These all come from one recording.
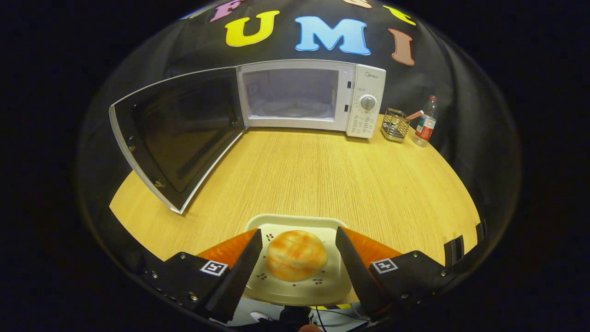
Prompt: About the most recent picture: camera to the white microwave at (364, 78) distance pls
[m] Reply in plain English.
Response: Looking through the camera, the white microwave at (364, 78) is about 0.264 m away.

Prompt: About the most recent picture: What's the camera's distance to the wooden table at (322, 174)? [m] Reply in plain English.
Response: Measured from the camera, the wooden table at (322, 174) is 0.309 m away.

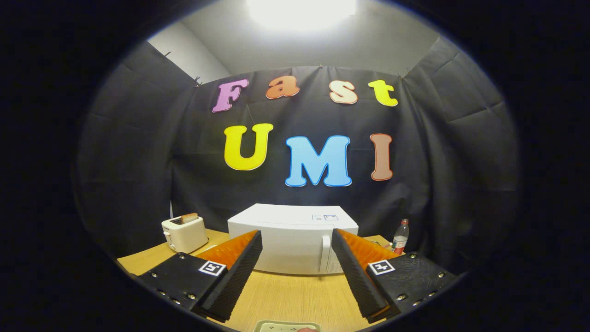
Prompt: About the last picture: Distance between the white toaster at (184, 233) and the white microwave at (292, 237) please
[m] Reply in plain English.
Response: Measured point to point, the white toaster at (184, 233) and the white microwave at (292, 237) are 0.449 m apart.

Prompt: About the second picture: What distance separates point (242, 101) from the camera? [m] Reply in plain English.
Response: The depth of point (242, 101) is 0.861 m.

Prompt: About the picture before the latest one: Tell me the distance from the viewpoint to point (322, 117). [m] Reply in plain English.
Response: From the lens, point (322, 117) is about 0.410 m away.

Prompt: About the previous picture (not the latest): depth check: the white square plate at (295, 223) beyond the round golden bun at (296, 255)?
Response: Yes.

